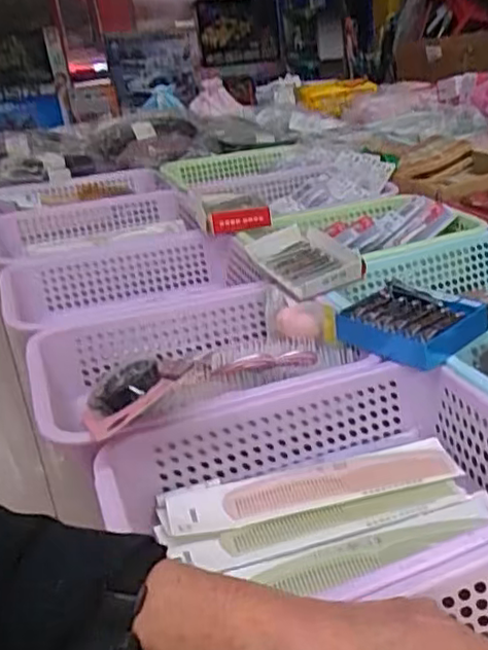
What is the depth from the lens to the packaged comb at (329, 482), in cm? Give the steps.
Opposite edges: (159, 519), (453, 459)
Physical size parallel to the image plane ≈ 26.5 cm
Apparent size = sqrt((453 - 159)^2 + (519 - 459)^2) = 300 px
Focal length ≈ 670 px
Distance = focal length * physical size / apparent size = 670 * 26.5 / 300 = 59.2 cm
